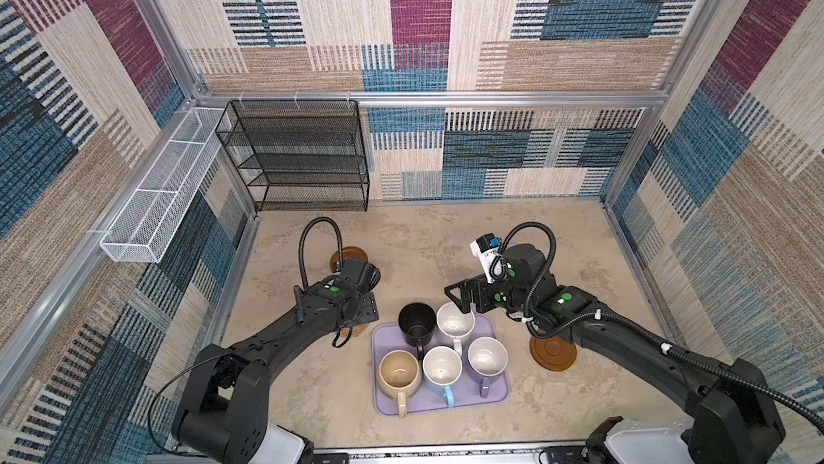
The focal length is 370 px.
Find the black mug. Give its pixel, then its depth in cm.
(417, 324), 93.1 cm
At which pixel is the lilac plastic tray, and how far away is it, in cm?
(449, 362), 80.7 cm
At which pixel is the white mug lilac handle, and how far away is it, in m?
(487, 357), 0.881 m
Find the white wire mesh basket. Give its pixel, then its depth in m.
(142, 229), 0.714 m
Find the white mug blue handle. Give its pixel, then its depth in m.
(442, 367), 0.868 m
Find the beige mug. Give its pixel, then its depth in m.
(399, 371), 0.869 m
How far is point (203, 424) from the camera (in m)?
0.442
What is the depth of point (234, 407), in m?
0.431
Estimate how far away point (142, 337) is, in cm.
77.5
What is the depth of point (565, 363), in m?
0.879
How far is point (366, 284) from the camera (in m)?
0.736
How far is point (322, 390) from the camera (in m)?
0.857
